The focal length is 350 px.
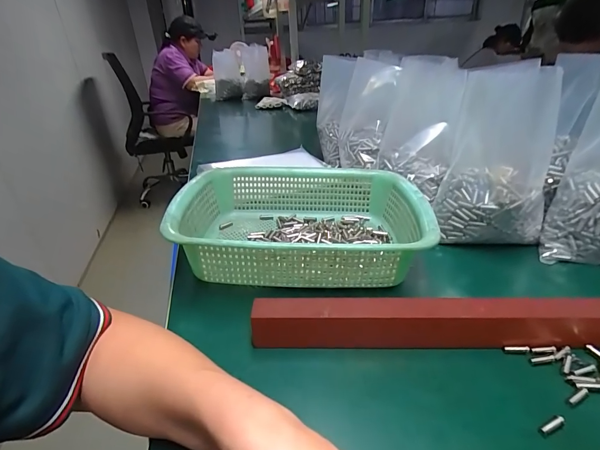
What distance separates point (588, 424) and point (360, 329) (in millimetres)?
172

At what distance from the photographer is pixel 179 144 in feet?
7.68

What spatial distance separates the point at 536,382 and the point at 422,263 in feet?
0.70

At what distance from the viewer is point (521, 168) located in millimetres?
479

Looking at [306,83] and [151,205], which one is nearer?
[306,83]

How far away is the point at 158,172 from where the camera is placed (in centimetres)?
239.5

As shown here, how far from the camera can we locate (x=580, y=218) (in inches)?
16.31

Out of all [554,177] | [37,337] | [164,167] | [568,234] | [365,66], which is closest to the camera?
[37,337]

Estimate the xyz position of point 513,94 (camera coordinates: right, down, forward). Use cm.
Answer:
(27.7, -17.0, 45.2)

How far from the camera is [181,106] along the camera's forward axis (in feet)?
6.95

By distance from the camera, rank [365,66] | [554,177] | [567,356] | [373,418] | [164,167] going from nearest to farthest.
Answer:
1. [373,418]
2. [567,356]
3. [554,177]
4. [365,66]
5. [164,167]

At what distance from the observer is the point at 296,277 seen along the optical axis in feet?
1.23

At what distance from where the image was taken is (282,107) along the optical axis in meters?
1.41

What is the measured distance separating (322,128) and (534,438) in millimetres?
657

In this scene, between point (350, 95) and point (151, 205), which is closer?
point (350, 95)

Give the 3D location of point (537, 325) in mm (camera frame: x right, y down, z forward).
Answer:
(208, 87, 304)

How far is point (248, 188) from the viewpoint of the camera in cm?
53.4

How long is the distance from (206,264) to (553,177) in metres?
0.48

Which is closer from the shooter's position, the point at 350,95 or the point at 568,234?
the point at 568,234

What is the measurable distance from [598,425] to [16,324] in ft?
1.30

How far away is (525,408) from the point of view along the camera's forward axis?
263mm

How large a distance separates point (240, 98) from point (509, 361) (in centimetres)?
156.2

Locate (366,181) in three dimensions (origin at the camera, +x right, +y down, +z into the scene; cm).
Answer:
(10.1, -6.5, 52.4)
